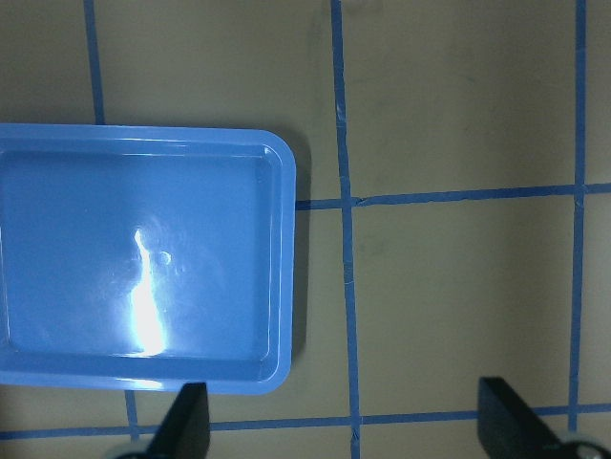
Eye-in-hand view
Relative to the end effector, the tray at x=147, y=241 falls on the left.
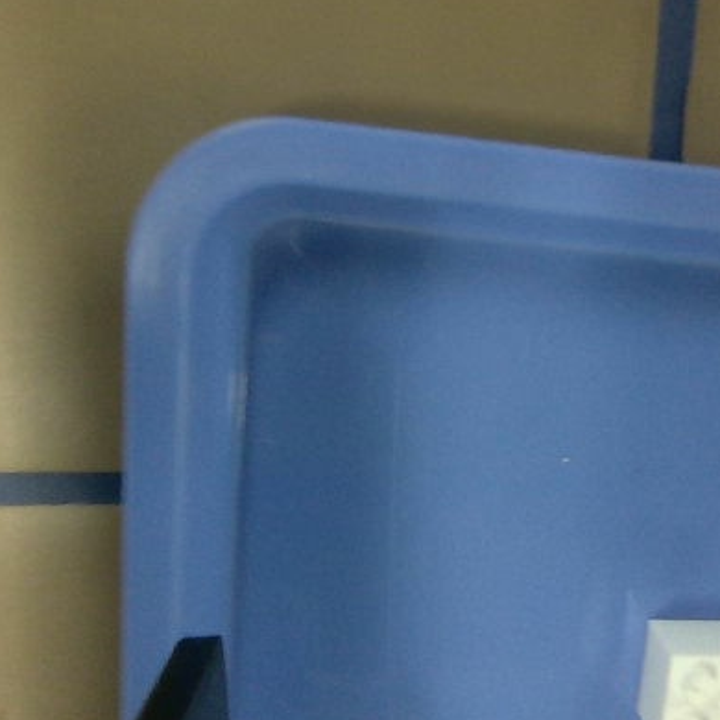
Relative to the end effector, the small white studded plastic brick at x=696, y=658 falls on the right.
